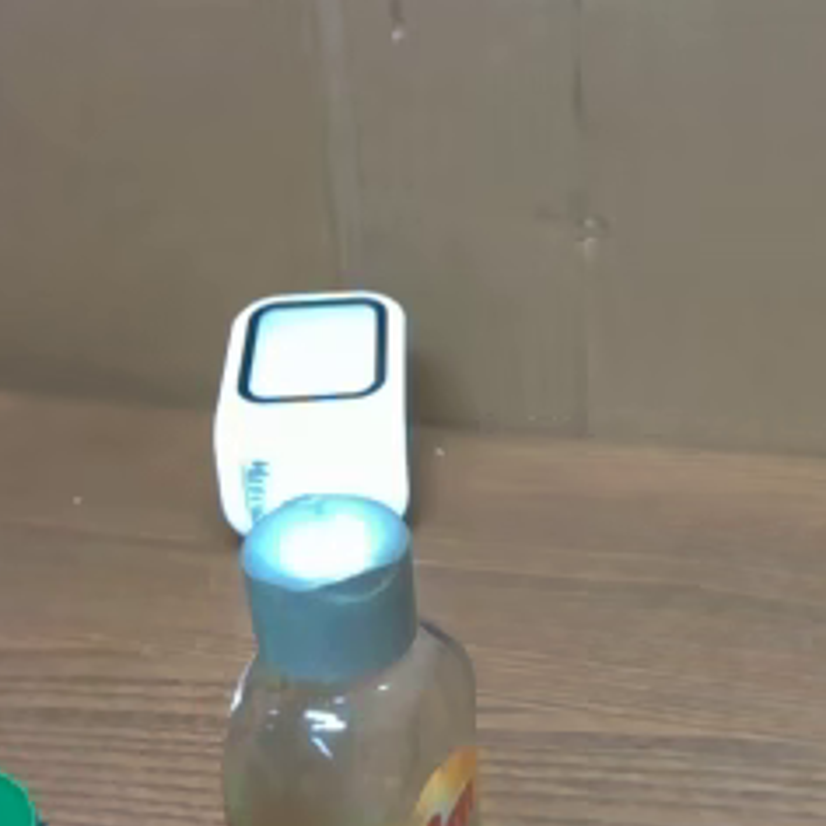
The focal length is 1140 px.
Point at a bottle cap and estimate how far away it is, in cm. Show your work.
Location: (327, 544)
Edge pixels: (321, 500), (337, 681)
Span in pixels = √((337 - 321)² + (681 - 500)²) = 182 px
True span ≈ 3.4 cm
Depth = focal length × true span / span in pixels = 1140 × 3.4 / 182 = 21.3 cm
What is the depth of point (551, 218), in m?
0.613
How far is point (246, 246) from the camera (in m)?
0.674
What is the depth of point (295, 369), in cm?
56.2
